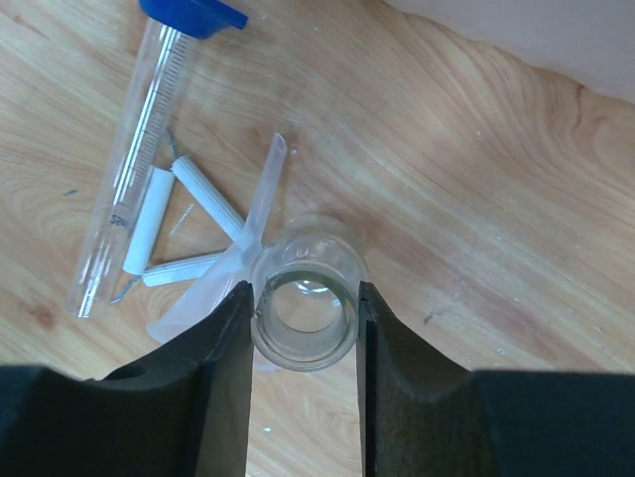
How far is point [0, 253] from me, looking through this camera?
9.6 inches
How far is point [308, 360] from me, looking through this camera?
5.4 inches
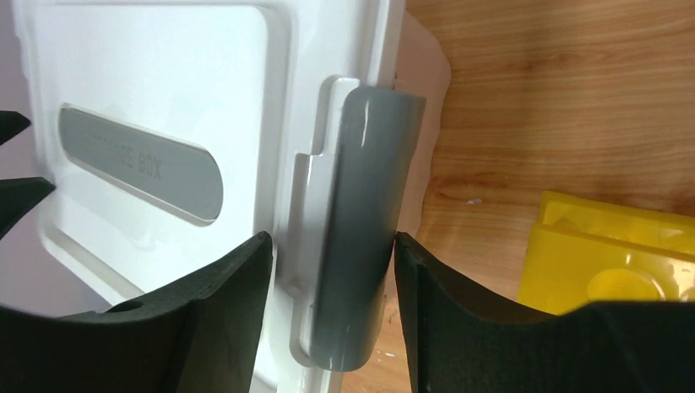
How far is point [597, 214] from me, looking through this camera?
7.9 inches
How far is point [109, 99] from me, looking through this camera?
7.6 inches
